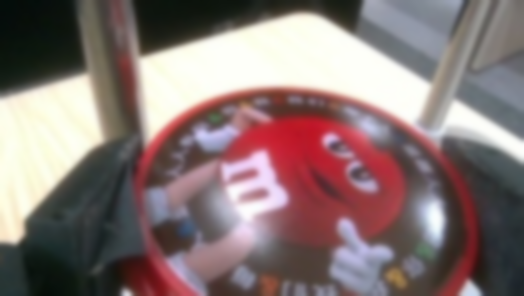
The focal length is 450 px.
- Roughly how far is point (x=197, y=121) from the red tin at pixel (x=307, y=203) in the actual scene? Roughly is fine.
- The 3D distance between point (x=197, y=121) and the red tin at pixel (x=307, y=203) comes to 30 mm.
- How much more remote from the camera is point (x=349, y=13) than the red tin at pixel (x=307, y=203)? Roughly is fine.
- The difference in camera distance, point (x=349, y=13) minus the red tin at pixel (x=307, y=203), is 1231 mm.
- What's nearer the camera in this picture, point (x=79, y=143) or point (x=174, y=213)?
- Between point (x=79, y=143) and point (x=174, y=213), the one closer to the camera is point (x=174, y=213).
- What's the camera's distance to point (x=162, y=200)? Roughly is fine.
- Point (x=162, y=200) appears at a camera distance of 80 mm.
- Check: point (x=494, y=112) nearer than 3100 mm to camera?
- Yes
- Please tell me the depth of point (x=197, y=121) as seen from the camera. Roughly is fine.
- The camera is separated from point (x=197, y=121) by 94 mm.
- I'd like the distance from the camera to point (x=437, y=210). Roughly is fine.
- The distance between the lens and point (x=437, y=210) is 84 mm.
